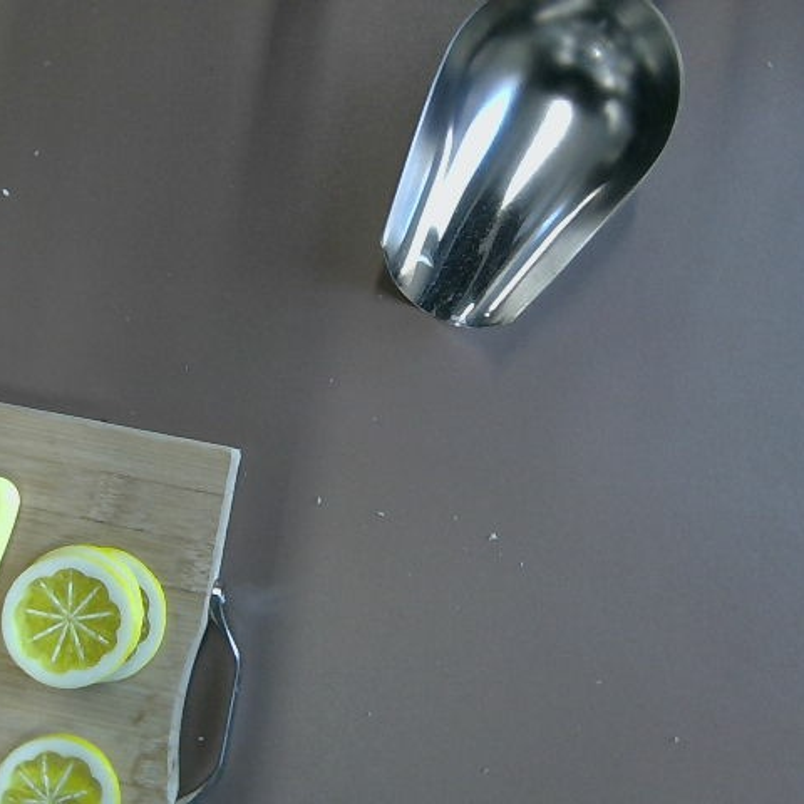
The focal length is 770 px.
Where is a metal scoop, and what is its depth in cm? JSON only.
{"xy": [548, 116], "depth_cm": 32.5}
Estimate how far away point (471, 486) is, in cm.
34.8
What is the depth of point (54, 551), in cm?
33.4
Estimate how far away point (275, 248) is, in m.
0.355
